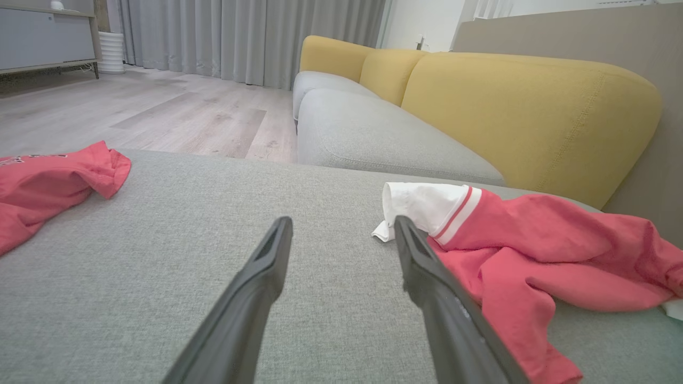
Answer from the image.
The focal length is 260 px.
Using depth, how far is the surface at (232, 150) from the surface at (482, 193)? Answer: Between the surface at (232, 150) and the surface at (482, 193), the distance is 1.33 metres.
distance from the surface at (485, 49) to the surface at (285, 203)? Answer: The segment joining the surface at (485, 49) and the surface at (285, 203) has a length of 1.61 metres.
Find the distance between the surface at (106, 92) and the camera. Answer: The camera depth at the surface at (106, 92) is 1.84 metres.
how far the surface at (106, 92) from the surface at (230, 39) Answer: From the surface at (106, 92) to the surface at (230, 39) it is 1.69 metres.
